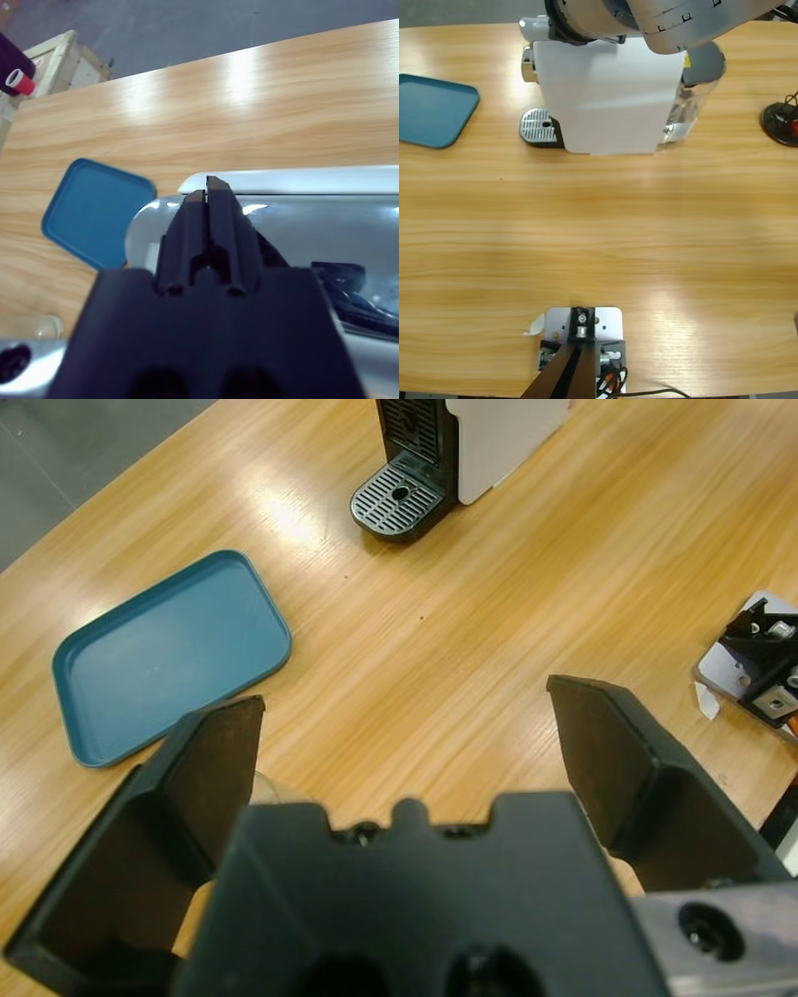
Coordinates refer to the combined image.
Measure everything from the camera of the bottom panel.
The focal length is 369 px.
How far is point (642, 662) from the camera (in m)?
0.328
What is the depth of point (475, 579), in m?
0.375
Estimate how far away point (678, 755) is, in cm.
7.4
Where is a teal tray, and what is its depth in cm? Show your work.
Location: (176, 654)
Endpoints: (62, 716), (270, 597)
Apparent size = √((270 - 62)² + (716 - 597)²) = 240 px
Real size ≈ 24.5 cm
Depth = focal length · real size / apparent size = 369 · 24.5 / 240 = 37.7 cm
